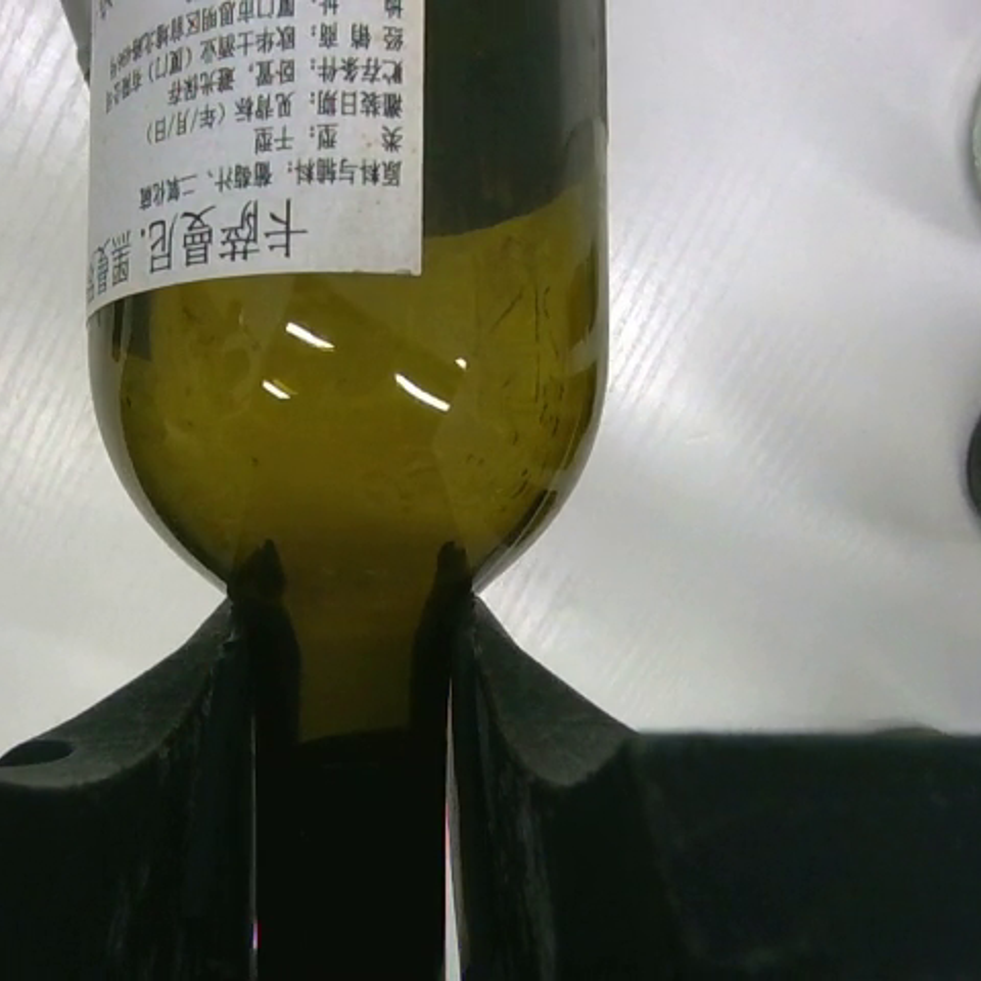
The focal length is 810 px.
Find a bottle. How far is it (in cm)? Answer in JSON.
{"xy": [350, 209], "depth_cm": 8.5}
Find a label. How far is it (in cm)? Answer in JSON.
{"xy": [258, 131], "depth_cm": 8.4}
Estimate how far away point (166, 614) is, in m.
0.253
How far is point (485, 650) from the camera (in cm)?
10.8
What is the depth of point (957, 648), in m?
0.290
